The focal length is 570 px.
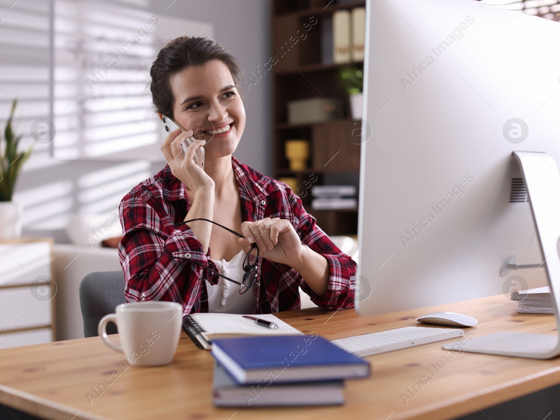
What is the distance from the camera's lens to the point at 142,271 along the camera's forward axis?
4.11ft

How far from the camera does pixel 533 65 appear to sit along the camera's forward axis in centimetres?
97

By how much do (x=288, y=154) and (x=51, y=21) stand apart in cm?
203

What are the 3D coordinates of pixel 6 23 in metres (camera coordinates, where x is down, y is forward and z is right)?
(-1.15, 3.53, -1.69)

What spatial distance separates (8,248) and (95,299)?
1990mm

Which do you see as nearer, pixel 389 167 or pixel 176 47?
pixel 389 167

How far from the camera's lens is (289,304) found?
1533 millimetres

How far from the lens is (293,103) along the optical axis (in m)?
4.75

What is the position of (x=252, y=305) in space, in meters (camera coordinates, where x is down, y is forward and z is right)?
(0.25, 1.49, -0.07)

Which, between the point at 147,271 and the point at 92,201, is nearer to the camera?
the point at 147,271

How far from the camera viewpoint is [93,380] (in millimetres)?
776

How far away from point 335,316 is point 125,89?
3.21 m

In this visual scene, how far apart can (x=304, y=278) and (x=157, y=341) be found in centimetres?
57

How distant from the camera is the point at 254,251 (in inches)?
58.5

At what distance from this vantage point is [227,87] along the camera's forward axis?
1563 mm

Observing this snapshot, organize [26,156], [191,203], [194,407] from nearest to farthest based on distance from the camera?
[194,407], [191,203], [26,156]

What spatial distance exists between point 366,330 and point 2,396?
62 cm

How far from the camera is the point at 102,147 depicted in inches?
155

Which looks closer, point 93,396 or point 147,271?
point 93,396

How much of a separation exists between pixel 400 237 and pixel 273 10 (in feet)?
14.6

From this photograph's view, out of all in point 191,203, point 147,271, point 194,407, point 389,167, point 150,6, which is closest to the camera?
point 194,407

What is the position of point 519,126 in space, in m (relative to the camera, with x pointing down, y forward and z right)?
(-0.14, 0.96, 0.40)

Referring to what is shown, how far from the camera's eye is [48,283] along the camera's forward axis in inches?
128
